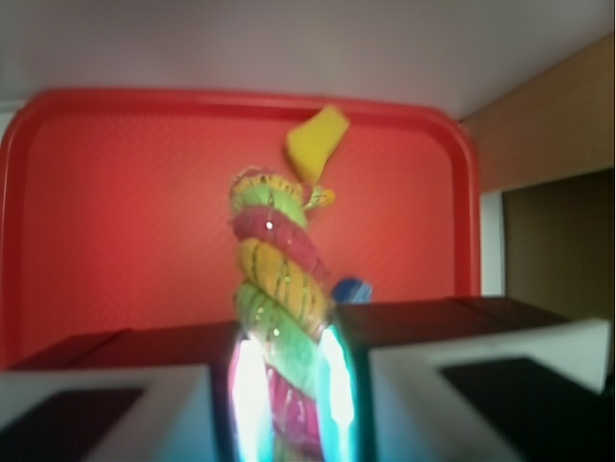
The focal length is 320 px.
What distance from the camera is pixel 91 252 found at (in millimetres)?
248

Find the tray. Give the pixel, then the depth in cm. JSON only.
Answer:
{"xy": [115, 213], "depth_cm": 25.2}

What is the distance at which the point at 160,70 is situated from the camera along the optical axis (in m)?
0.23

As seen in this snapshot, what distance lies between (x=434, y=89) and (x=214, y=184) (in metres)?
0.20

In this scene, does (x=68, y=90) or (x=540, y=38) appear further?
(x=68, y=90)

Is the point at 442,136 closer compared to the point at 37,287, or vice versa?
the point at 37,287

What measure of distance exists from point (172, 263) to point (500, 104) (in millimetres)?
313

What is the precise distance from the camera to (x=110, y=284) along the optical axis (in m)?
0.25

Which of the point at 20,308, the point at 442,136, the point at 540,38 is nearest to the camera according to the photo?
the point at 540,38

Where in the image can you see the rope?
(280,288)

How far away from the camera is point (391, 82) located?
0.841 feet

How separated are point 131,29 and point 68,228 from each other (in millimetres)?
158

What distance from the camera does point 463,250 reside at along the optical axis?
0.29 metres

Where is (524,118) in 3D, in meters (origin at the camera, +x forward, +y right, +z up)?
(0.243, 0.188, 0.095)

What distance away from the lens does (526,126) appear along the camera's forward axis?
24.2cm

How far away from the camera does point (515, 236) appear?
0.30m

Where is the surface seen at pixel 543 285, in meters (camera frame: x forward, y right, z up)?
(0.269, 0.224, -0.045)

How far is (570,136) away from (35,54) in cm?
38.3

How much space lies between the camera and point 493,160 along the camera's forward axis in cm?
27.9
